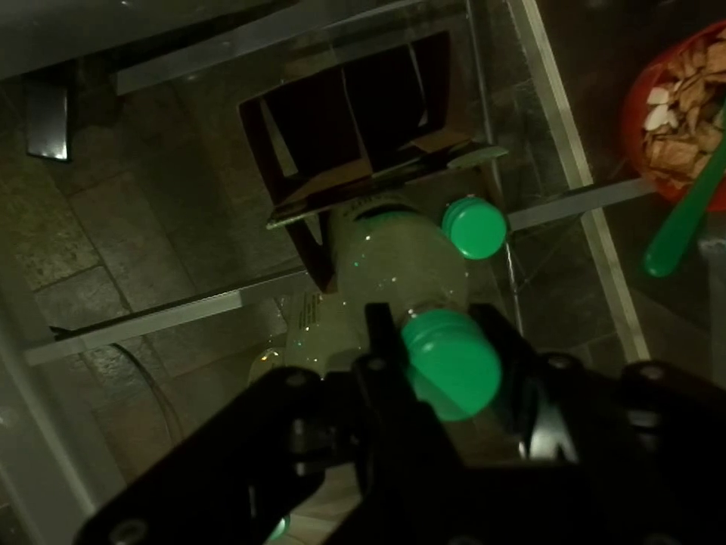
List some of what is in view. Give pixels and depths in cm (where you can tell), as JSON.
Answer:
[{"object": "bottle", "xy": [403, 257]}, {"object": "green spoon", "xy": [711, 173], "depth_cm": 37.4}]

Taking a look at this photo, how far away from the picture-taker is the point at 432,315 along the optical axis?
0.15m

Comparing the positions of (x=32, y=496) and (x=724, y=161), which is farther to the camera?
(x=32, y=496)

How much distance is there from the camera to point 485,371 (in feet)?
0.45

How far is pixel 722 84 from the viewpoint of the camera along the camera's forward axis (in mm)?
384

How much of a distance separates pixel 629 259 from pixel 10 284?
501 mm

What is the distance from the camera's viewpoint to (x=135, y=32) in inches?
14.41

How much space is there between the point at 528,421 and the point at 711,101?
0.36 meters

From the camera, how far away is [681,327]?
49.3cm

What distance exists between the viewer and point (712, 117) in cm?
39.8

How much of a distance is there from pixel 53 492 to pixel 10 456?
50 millimetres

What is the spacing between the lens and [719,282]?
0.48m

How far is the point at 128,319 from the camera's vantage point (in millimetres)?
443

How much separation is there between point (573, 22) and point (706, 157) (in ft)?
0.43

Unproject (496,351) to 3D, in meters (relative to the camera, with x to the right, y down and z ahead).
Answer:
(0.034, 0.020, 0.144)

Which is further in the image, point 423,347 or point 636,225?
point 636,225

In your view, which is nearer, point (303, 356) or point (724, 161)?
point (303, 356)

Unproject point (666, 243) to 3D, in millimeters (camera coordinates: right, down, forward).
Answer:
(197, -19, 372)
